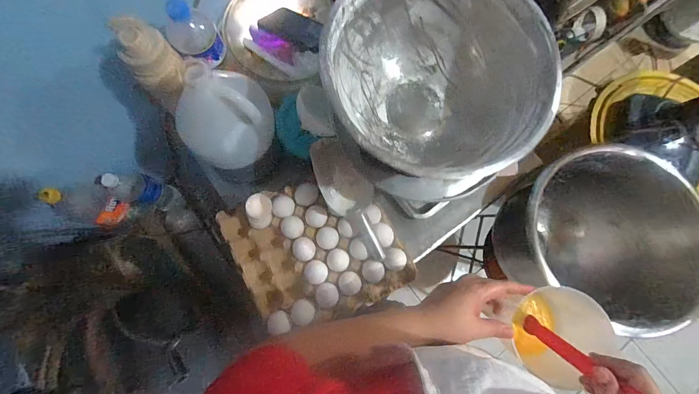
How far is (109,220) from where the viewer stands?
83.7 centimetres

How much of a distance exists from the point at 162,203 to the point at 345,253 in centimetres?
63.8

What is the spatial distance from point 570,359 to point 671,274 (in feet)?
1.791

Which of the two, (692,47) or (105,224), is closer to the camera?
(105,224)

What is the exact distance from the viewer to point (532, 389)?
264 mm

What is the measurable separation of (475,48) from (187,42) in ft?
1.533

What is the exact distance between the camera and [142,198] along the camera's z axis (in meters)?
0.902

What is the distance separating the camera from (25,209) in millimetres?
661

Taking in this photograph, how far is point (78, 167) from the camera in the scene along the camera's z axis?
2.511 feet

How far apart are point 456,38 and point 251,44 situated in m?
0.416

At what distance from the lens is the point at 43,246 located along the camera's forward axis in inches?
27.35

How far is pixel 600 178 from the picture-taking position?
2.556 ft

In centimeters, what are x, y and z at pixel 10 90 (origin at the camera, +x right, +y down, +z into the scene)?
(-67.1, -21.1, 64.0)

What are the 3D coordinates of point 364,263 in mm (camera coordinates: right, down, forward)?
(29, 126, 611)

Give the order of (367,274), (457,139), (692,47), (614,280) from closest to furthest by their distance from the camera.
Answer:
(457,139), (367,274), (614,280), (692,47)

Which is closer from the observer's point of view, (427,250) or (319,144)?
(319,144)

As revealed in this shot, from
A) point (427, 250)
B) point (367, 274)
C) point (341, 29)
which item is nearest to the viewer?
point (341, 29)

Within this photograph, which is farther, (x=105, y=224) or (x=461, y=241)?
(x=461, y=241)

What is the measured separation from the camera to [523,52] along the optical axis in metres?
0.461

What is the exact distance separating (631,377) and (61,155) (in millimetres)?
1072

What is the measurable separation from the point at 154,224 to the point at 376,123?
2.486 ft

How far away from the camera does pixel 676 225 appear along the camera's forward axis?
0.693 meters

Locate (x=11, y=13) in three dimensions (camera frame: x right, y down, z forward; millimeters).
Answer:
(-647, -352, 619)
